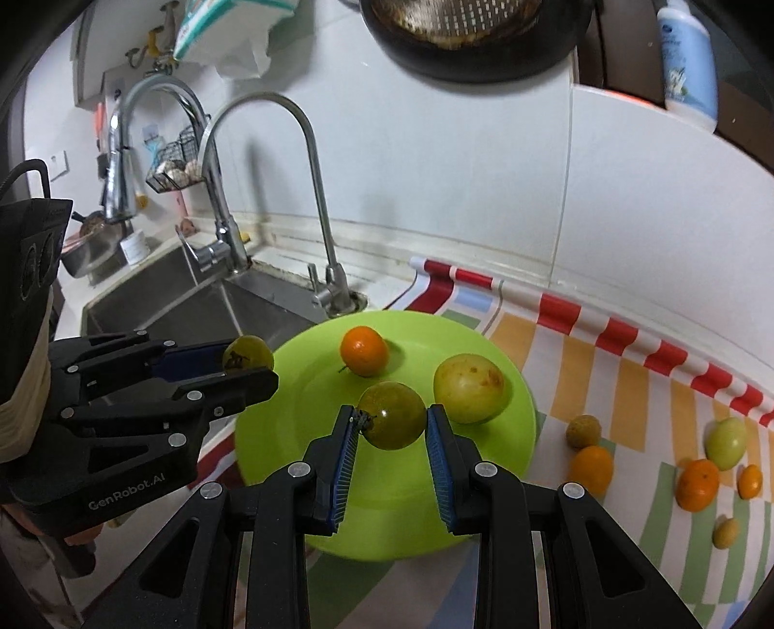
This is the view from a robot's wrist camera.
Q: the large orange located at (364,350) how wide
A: 41 mm
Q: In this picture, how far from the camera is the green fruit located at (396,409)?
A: 108 mm
